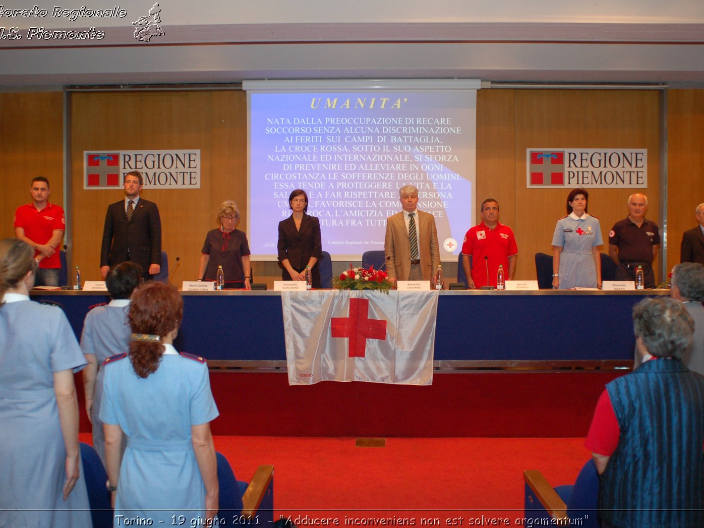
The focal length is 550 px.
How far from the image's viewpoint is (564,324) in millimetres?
3702

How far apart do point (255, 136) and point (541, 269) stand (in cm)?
341

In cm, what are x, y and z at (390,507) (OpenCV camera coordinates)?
(19, 120, 274)

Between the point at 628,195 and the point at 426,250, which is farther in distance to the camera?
the point at 628,195

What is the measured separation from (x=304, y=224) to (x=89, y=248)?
332 centimetres

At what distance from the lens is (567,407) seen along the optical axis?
3.78 meters

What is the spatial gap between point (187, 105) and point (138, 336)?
5.61m

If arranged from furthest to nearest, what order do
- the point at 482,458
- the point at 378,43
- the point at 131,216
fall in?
1. the point at 378,43
2. the point at 131,216
3. the point at 482,458

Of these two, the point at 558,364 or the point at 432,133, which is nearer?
the point at 558,364

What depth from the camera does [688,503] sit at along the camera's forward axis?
1.39 metres

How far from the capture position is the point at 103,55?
6.00 m

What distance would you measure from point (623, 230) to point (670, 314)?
4.02m

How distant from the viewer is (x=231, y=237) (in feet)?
15.9

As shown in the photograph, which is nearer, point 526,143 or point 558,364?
point 558,364

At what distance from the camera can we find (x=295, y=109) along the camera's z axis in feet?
20.5

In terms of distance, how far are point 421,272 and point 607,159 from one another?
10.7 ft

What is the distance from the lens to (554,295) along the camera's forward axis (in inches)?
146

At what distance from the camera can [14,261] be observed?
5.59 ft

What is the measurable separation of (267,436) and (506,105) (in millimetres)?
4640

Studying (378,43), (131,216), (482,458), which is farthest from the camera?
(378,43)

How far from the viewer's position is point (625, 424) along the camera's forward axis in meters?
1.40

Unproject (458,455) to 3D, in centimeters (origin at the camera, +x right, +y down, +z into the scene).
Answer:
(67, 120, 346)

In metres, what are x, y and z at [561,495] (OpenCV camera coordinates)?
(0.74, 0.82, 1.96)
